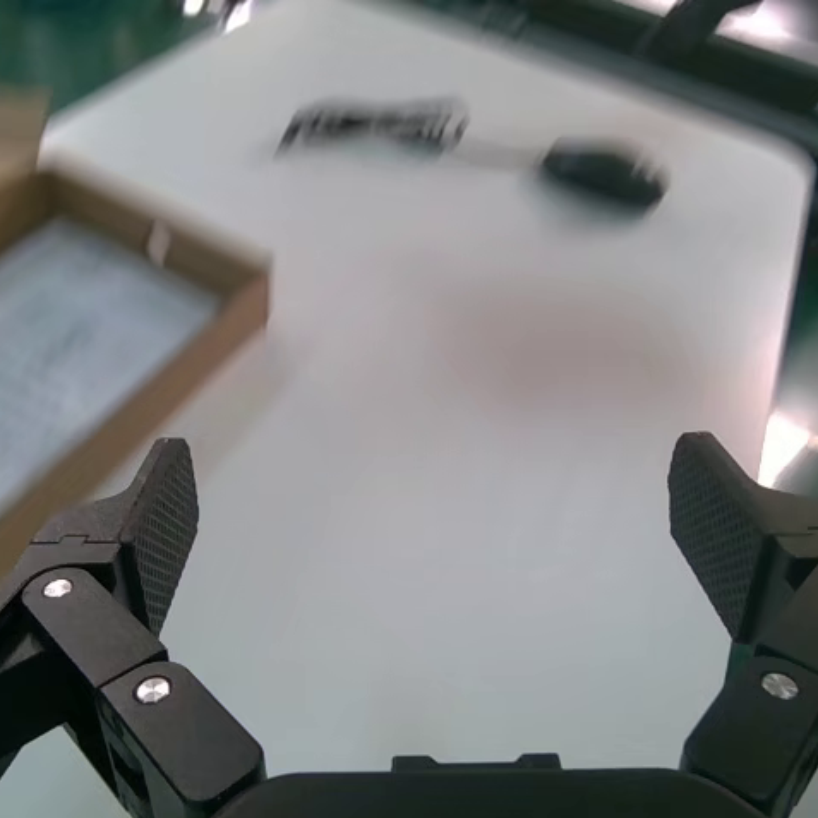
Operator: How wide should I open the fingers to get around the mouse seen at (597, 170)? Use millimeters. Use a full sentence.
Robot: A grasp on the mouse seen at (597, 170) requires a jaw opening of about 47 mm.
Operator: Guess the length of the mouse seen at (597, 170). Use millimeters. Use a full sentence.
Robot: Based on the photo, the length of the mouse seen at (597, 170) is estimated at 103 mm.
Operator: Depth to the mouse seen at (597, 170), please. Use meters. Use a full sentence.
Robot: The distance between the lens and the mouse seen at (597, 170) is 0.62 m.
